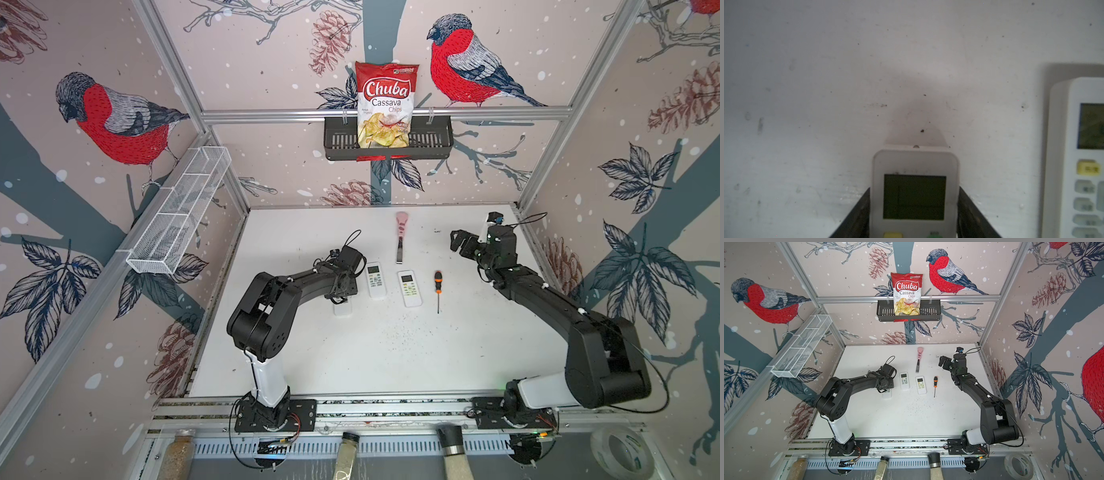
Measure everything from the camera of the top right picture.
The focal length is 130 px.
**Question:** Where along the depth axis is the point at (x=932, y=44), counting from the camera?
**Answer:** 92mm

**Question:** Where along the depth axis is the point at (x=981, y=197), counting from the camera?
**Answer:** 97mm

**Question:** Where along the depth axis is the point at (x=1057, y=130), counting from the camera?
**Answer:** 84mm

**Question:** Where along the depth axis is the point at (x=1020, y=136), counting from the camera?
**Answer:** 94mm

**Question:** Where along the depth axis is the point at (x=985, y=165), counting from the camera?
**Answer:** 96mm

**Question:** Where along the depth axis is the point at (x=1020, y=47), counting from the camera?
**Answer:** 91mm

